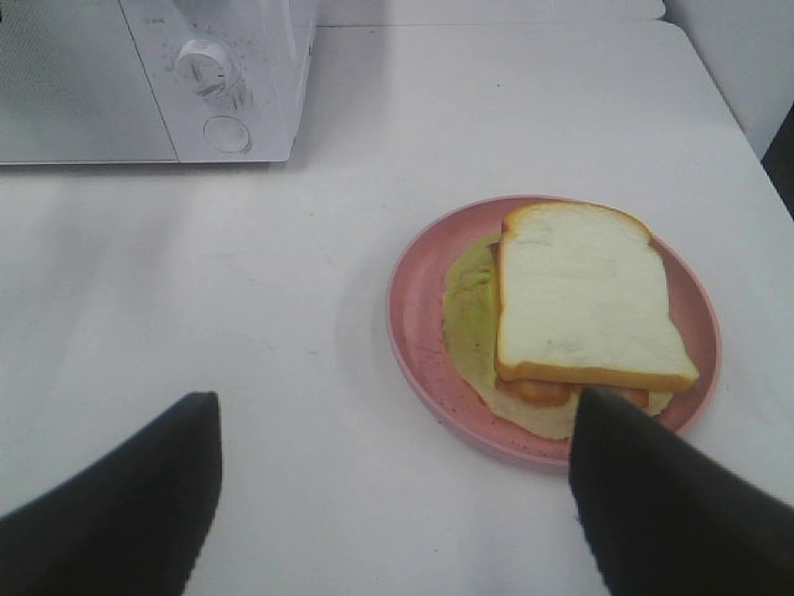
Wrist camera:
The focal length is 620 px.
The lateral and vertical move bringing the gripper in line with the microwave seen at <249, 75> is 100 mm left and 45 mm up.
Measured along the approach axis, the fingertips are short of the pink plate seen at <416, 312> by 291 mm.
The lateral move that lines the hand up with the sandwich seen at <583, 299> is 119 mm right.
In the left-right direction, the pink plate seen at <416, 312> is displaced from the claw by 20 mm right.
